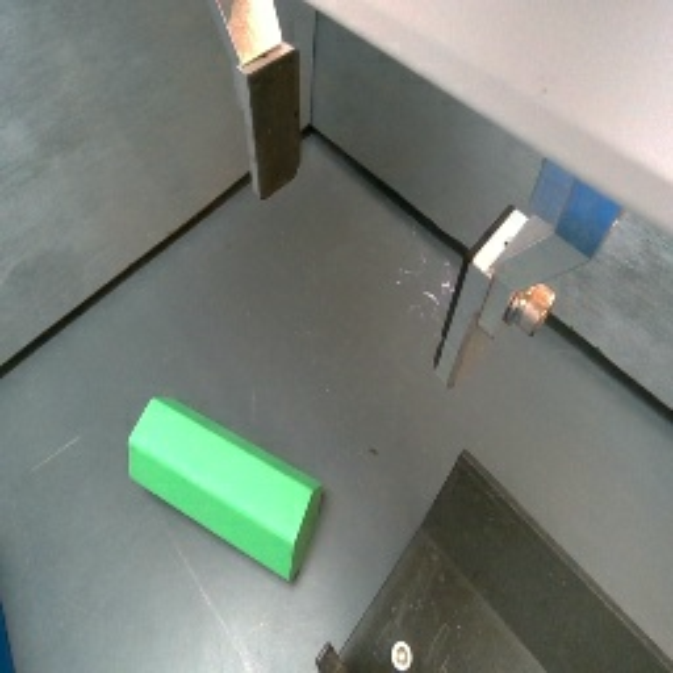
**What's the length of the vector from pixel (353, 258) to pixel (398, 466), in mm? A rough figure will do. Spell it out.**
one hundred thirty millimetres

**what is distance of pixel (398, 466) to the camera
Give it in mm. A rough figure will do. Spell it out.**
two hundred forty-seven millimetres

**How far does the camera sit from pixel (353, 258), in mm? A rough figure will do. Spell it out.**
three hundred twenty-two millimetres

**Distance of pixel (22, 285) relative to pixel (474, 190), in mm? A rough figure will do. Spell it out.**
three hundred twenty-five millimetres

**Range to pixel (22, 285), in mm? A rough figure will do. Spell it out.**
two hundred seventy-nine millimetres

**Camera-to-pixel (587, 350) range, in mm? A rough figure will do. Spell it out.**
two hundred eighty millimetres

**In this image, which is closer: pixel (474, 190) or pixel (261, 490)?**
pixel (261, 490)

